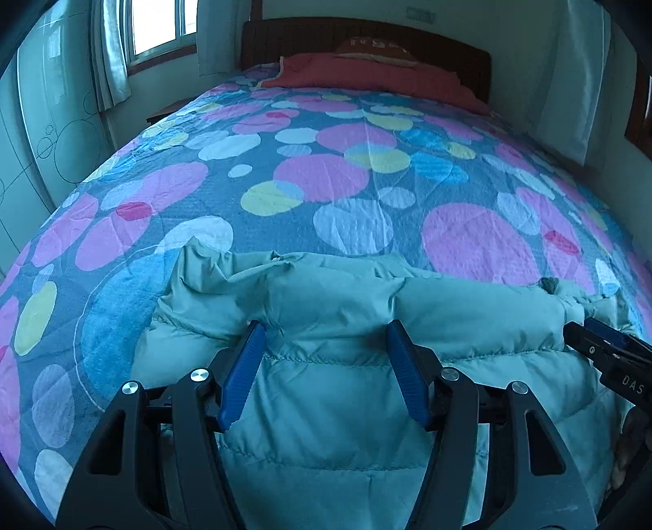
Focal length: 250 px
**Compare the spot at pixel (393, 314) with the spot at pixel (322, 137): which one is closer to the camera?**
That's the spot at pixel (393, 314).

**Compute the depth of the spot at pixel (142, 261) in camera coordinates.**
It's 19.2 cm away.

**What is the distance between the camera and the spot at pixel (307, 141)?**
Approximately 38.2 cm.

